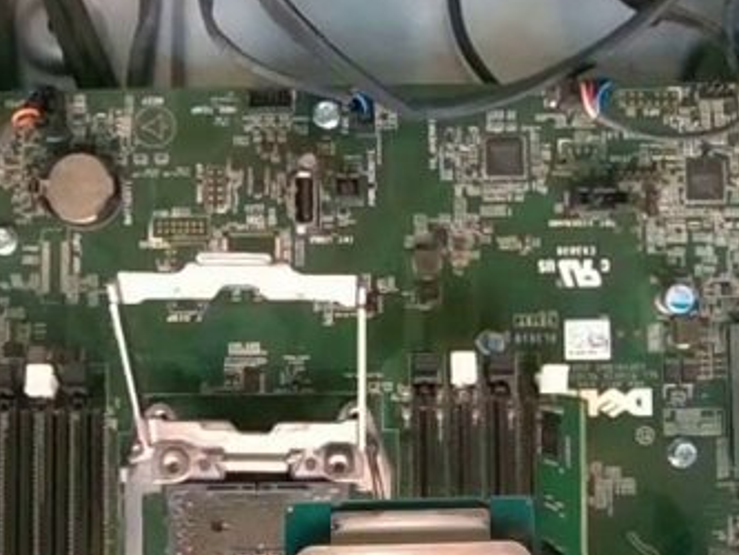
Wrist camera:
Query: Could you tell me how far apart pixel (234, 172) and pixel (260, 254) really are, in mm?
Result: 26 millimetres
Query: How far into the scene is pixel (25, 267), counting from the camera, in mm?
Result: 254 millimetres
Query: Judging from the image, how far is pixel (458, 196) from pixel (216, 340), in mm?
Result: 81 millimetres
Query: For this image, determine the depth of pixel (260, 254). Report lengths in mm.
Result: 253 millimetres
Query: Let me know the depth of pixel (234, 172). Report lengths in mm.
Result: 256 millimetres
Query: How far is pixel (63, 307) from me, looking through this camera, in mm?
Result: 253 millimetres
